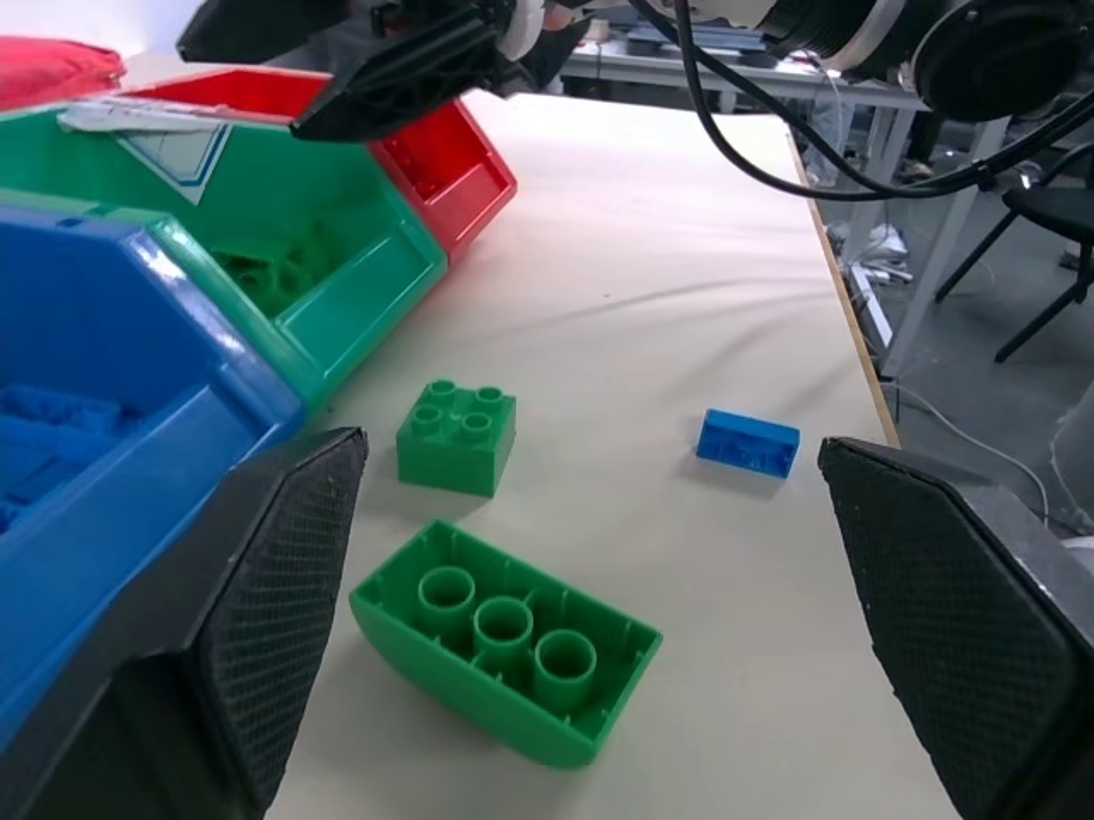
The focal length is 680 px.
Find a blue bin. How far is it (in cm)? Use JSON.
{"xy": [183, 400], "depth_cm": 16.7}
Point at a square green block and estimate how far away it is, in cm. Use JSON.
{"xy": [453, 443], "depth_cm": 20.7}
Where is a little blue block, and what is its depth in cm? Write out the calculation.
Location: (735, 439)
Opposite edges: (701, 431), (794, 454)
Size in pixels = √((794 − 701)² + (454 − 431)²) = 96 px
Actual size ≈ 3.2 cm
Distance from the camera = focal length × actual size ÷ size in pixels = 680 × 3.2 ÷ 96 = 22.7 cm
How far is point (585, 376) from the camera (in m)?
0.28
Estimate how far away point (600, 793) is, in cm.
13.5
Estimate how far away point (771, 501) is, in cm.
21.7
